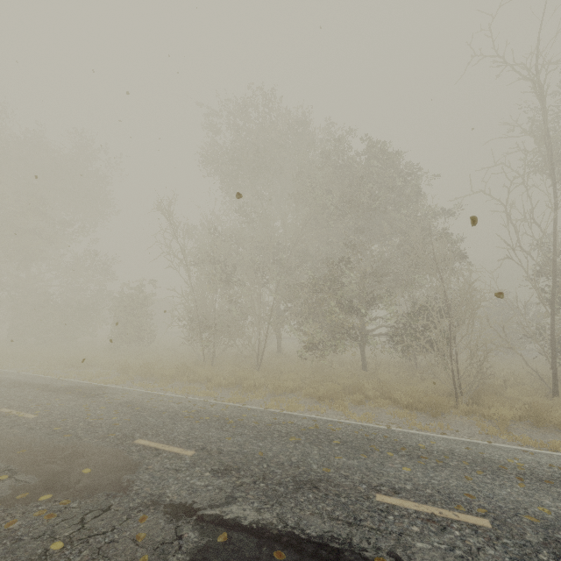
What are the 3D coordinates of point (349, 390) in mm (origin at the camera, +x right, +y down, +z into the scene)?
(3036, 4853, 12375)

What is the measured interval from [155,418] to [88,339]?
27713mm

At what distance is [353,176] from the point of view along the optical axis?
14359 millimetres

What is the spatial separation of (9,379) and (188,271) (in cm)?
870

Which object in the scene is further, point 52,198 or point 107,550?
point 52,198

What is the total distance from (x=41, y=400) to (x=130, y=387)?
2.95 metres

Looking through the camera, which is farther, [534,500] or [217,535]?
[534,500]

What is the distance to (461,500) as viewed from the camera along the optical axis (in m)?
4.40

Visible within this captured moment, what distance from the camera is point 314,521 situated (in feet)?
12.6

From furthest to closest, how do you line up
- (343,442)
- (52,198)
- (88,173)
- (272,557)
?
1. (88,173)
2. (52,198)
3. (343,442)
4. (272,557)

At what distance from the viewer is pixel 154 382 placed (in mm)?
12656

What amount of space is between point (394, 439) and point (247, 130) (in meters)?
19.3

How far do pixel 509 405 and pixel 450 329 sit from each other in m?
3.16

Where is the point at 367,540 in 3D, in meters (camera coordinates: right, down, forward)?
(1.11, 3.30, 3.56)

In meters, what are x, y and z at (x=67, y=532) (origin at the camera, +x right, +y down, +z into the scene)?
(-2.73, 3.23, 3.60)

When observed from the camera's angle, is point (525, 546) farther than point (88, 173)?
No

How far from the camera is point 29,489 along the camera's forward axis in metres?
4.42

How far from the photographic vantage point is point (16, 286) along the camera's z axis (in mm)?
22250

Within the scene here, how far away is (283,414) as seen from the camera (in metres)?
8.49

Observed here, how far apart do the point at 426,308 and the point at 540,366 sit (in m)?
12.6

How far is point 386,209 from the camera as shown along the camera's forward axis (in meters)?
13.9

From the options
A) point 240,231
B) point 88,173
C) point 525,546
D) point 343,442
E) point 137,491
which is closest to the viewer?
point 525,546

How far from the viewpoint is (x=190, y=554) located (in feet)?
10.9
